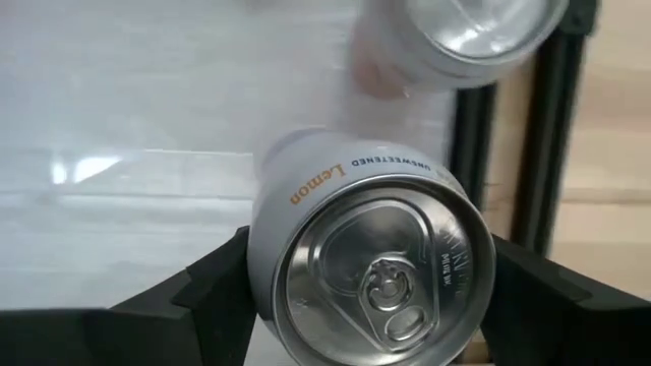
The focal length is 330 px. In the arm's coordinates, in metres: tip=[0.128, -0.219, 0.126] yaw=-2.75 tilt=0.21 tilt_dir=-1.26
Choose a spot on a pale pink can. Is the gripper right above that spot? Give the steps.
Pale pink can: at (458, 32)
Spot straight below the gripper: (363, 239)
Gap right in the image ≈ 0.036 m
Gap up in the image ≈ 0.073 m
Image right, in the arm's axes = (cos(yaw), sin(yaw)) = (cos(-2.75), sin(-2.75)) = (-0.924, -0.382)
Image up, in the arm's axes = (-sin(yaw), cos(yaw)) = (0.382, -0.924)
Move = gap right * image right + gap up * image up = 0.036 * (-0.924, -0.382) + 0.073 * (0.382, -0.924) = (-0.005, -0.081) m
Target = tip + move = (0.128, -0.219) + (-0.005, -0.081) = (0.123, -0.300) m
Length of the move = sqrt((-0.005)^2 + (-0.081)^2) = 0.081 m
Lined up (within 0.02 m)? 0.081 >= 0.02, so no
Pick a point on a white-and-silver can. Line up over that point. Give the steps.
White-and-silver can: at (371, 255)
Spot straight below the gripper: (363, 239)
Gap right in the image ≈ -0.003 m
Gap up in the image ≈ 0.007 m, ignoring height (the point only appears below the landing spot because of the viewpoint)
Image right, in the arm's axes = (cos(yaw), sin(yaw)) = (cos(-2.75), sin(-2.75)) = (-0.924, -0.382)
Image up, in the arm's axes = (-sin(yaw), cos(yaw)) = (0.382, -0.924)
Move = gap right * image right + gap up * image up = -0.003 * (-0.924, -0.382) + 0.007 * (0.382, -0.924) = (0.005, -0.005) m
Target = tip + move = (0.128, -0.219) + (0.005, -0.005) = (0.133, -0.224) m
Length of the move = sqrt(0.005^2 + (-0.005)^2) = 0.007 m
Lined up before the move (within 0.02 m)? 0.007 < 0.02, so yes
